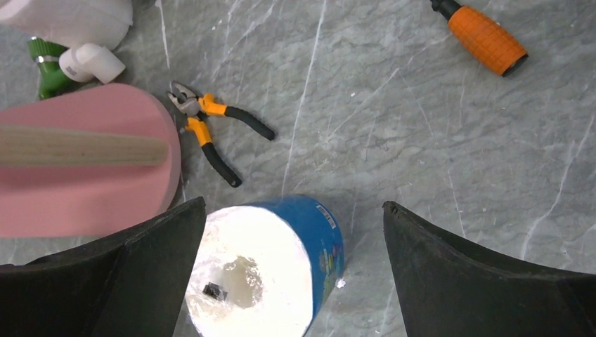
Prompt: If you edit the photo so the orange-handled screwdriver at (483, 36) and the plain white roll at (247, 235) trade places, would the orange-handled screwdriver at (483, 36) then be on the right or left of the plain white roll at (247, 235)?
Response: left

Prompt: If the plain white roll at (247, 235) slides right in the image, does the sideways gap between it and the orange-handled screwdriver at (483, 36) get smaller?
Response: yes

